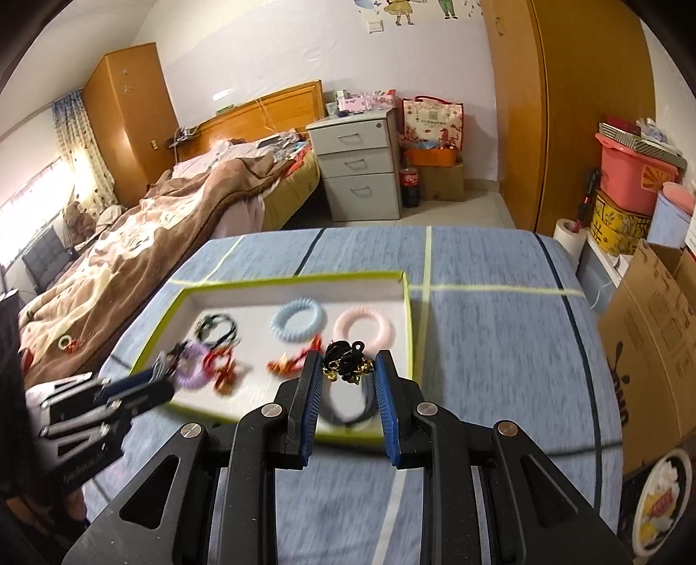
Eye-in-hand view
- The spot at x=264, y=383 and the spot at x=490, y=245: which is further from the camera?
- the spot at x=490, y=245
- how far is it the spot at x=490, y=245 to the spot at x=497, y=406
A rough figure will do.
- 20 centimetres
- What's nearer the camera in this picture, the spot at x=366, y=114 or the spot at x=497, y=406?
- the spot at x=497, y=406
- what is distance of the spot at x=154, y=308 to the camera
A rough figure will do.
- 34 centimetres
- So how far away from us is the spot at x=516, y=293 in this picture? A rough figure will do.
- 23 centimetres
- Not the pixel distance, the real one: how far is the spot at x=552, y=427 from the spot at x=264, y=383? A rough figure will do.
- 24 centimetres
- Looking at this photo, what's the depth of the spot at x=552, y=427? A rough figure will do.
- 13 centimetres
